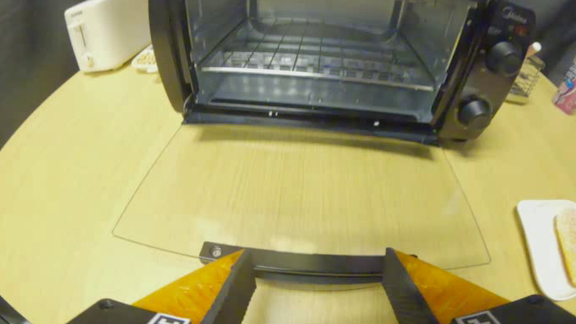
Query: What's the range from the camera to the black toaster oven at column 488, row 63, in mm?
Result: approximately 177 millimetres
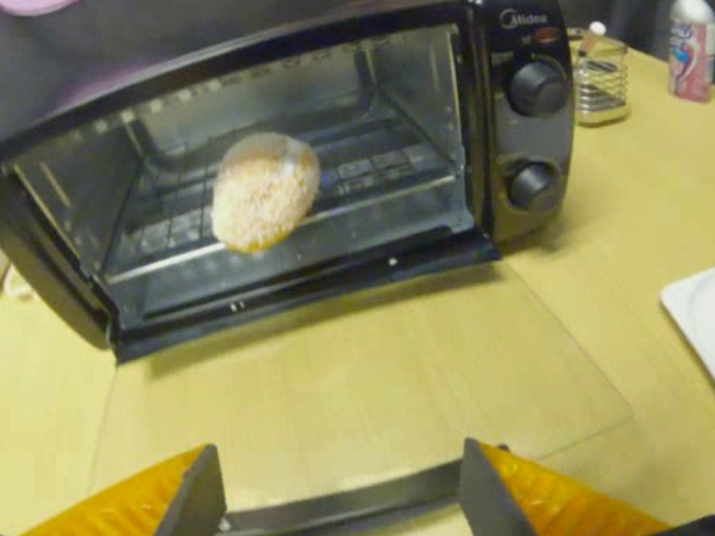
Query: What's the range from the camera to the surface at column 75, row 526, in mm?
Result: approximately 79 millimetres
